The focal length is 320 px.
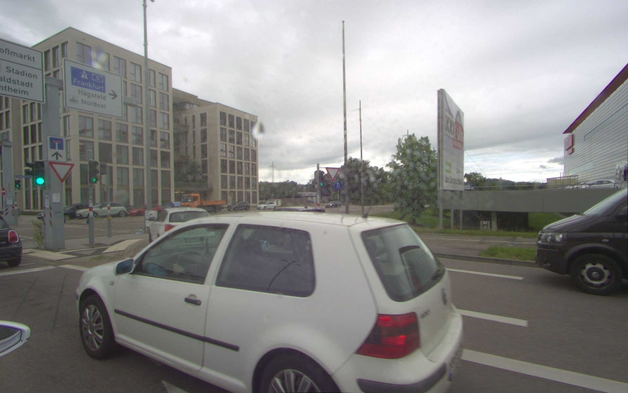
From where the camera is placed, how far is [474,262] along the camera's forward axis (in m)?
8.53

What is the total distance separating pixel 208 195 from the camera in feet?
246

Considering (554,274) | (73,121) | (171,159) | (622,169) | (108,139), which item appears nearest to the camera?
(554,274)

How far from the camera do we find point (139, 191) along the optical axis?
4784 centimetres

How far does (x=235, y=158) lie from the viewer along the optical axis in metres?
78.0

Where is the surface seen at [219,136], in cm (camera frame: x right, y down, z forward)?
(-2167, -1440, 7310)

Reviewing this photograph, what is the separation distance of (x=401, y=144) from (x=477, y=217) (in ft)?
31.2

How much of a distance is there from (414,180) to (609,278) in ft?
80.7

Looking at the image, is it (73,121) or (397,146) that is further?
(73,121)

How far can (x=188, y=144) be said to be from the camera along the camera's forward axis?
77.8 m

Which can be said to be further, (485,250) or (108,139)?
(108,139)

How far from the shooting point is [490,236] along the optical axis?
12.6 metres

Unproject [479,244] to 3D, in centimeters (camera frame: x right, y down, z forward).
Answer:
(537, 132, 1047)

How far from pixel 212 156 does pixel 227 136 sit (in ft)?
19.4

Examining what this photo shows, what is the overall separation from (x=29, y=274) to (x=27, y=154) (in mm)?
65789

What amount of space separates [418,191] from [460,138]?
43.4ft

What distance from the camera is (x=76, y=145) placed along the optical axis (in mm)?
47902

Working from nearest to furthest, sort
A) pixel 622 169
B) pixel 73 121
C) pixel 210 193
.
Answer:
1. pixel 622 169
2. pixel 73 121
3. pixel 210 193

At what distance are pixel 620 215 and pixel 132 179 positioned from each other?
62084 mm

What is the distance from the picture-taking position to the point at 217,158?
73327mm

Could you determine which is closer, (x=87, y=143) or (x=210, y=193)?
(x=87, y=143)

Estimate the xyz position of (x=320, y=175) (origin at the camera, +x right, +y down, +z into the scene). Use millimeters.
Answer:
(287, -1352, 16505)

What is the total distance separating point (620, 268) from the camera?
5211 mm
